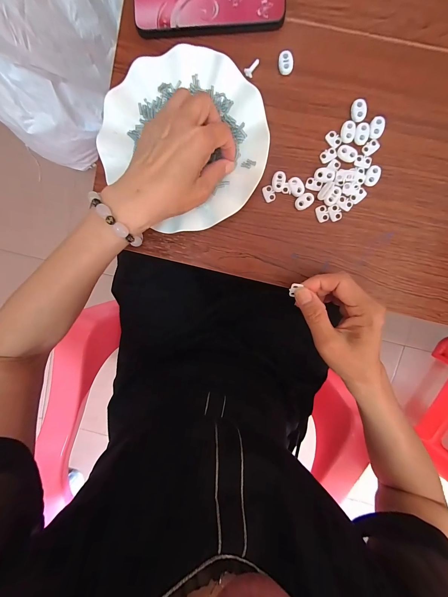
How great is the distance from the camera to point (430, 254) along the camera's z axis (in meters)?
0.294

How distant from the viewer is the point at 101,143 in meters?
0.278

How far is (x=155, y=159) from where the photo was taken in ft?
0.722

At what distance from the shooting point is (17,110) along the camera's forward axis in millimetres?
520

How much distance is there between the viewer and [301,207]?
29.4cm

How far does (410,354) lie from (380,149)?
2.518 ft

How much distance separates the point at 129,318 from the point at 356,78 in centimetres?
46.3

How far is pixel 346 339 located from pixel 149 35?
1.308 ft

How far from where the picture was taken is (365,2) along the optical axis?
10.51 inches

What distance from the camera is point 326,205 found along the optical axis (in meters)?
0.292

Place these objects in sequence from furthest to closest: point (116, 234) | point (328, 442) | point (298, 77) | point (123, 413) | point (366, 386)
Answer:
point (123, 413), point (328, 442), point (298, 77), point (366, 386), point (116, 234)

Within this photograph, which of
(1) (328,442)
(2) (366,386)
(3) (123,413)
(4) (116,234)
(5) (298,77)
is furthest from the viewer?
(3) (123,413)

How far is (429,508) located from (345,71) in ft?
1.672

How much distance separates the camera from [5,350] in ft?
0.790

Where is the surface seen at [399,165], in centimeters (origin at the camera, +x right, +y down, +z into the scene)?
(20.2, -15.4, 28.6)

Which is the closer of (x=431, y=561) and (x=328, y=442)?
(x=431, y=561)

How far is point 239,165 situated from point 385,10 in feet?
0.739

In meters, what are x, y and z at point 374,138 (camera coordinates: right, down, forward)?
(0.171, -0.182, 0.281)

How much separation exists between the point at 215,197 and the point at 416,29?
0.285 m

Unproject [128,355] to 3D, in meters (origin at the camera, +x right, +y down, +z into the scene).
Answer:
(-0.176, 0.106, 0.458)

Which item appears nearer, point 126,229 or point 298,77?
point 126,229

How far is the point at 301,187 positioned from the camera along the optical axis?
0.290m

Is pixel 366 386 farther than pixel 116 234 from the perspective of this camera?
Yes
